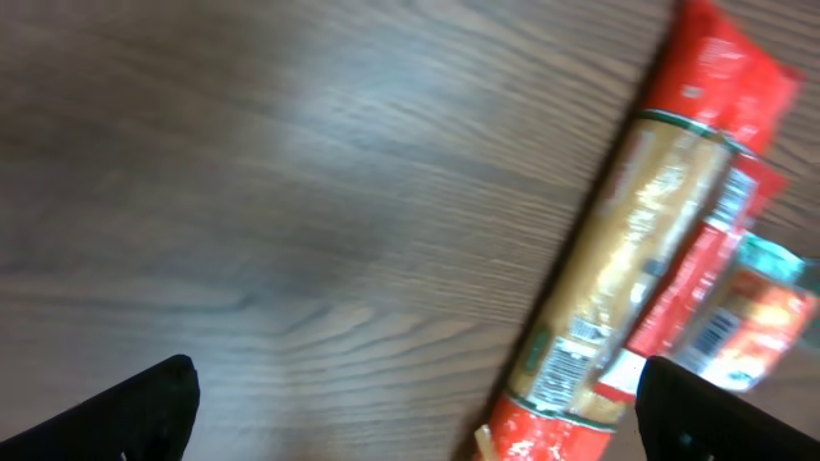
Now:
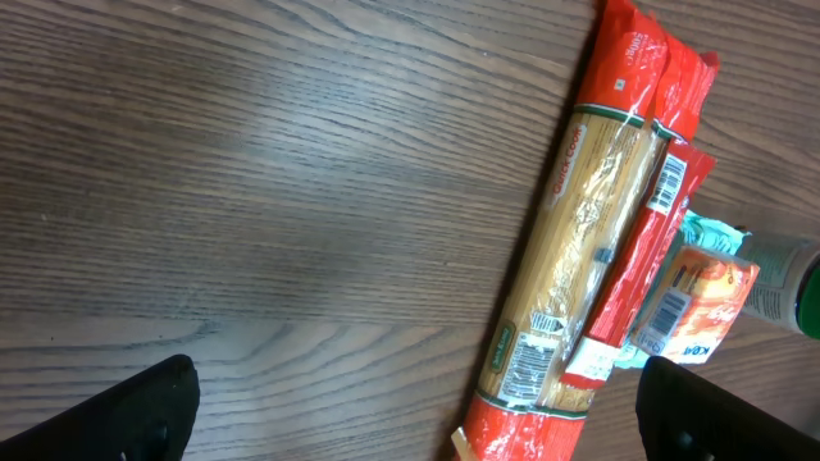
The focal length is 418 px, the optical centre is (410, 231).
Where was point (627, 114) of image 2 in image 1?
[694, 123]
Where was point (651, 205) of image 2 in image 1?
[708, 220]
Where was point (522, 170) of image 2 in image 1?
[575, 172]
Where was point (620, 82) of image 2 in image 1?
[691, 90]
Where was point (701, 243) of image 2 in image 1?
[757, 266]
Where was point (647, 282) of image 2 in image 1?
[696, 300]
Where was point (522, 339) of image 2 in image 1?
[557, 344]
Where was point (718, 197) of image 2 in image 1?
[777, 221]
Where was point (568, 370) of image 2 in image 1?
[601, 381]
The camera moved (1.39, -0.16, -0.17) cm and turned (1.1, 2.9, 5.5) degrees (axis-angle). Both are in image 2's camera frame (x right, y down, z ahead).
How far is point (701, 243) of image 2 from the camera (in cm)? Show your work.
Match in image 1: (757, 266)
Lens distortion: small
With the camera's turn undone = (757, 266) rotated by (-1.1, -2.9, -5.5) degrees = (725, 241)
Parallax in x = 725 - 701 = 24 px
Pixels from centre = 725 - 410 = 315 px
Depth = (focal length * move right - pixels from centre * move ahead) / parallax = (418 * 1.39 - 315 * (-0.17)) / 24 = (581.02 - (-53.55)) / 24 = 634.57 / 24 = 26.4 cm
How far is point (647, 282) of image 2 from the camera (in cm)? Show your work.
Match in image 1: (696, 300)
Lens distortion: small
With the camera's turn undone = (696, 300) rotated by (-1.1, -2.9, -5.5) degrees = (672, 280)
Parallax in x = 672 - 647 = 25 px
Pixels from centre = 672 - 410 = 262 px
Depth = (focal length * move right - pixels from centre * move ahead) / parallax = (418 * 1.39 - 262 * (-0.17)) / 25 = (581.02 - (-44.54)) / 25 = 625.56 / 25 = 25.0 cm
